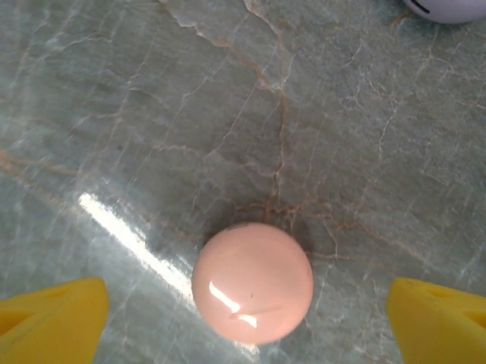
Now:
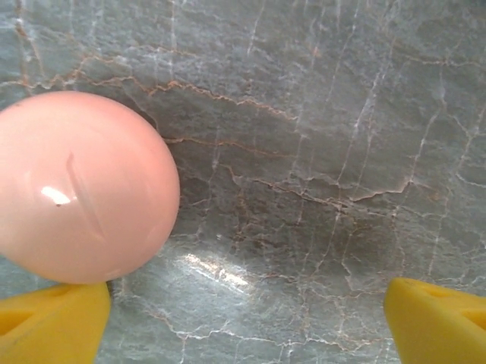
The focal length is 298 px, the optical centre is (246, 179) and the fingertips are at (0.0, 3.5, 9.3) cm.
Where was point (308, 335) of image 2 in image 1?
out of view
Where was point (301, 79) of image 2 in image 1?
[433, 237]
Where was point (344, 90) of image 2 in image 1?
[459, 249]
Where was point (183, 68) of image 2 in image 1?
[363, 217]
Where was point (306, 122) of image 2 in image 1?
[430, 263]
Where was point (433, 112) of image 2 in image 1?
out of view
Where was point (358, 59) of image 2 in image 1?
[472, 232]
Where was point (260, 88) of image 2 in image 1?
[406, 237]
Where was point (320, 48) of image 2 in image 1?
[449, 222]
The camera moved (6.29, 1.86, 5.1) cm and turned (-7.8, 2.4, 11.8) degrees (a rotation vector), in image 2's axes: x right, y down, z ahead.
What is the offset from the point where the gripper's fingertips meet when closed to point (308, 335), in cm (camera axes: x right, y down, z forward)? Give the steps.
Same point in image 1: out of view, so can't triangulate
Depth ~ 10.6 cm
Right of the camera = (x - centre x) * depth / focal length = (308 - 246) * 10.6 / 298 = 2.2 cm
Down from the camera = (y - centre y) * depth / focal length = (335 - 179) * 10.6 / 298 = 5.5 cm
Offset = (right, down, depth) - fingertips = (2.2, 5.5, 10.6) - (0.0, 3.5, 9.3) = (2.2, 2.0, 1.3) cm
Would closing now pinch that exact spot? no
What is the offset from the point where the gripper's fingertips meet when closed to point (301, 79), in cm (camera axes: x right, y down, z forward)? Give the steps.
Same point in image 1: (433, 237)
Lens distortion: small
With the camera's turn undone = (433, 237) rotated by (7.8, -2.4, -11.8) degrees = (418, 158)
Parallax in x = 418 - 301 = 117 px
Pixels from centre = 418 - 246 = 172 px
Depth = (focal length * move right - pixels from centre * move ahead) / parallax = (298 * 6.29 - 172 * 5.1) / 117 = (1874.42 - 877.2) / 117 = 997.22 / 117 = 8.5 cm
Right of the camera = (x - centre x) * depth / focal length = (301 - 246) * 8.5 / 298 = 1.6 cm
Down from the camera = (y - centre y) * depth / focal length = (79 - 179) * 8.5 / 298 = -2.9 cm
Offset = (right, down, depth) - fingertips = (1.6, -2.9, 8.5) - (0.0, 3.5, 9.3) = (1.6, -6.4, -0.8) cm
Would closing now pinch that exact spot? no
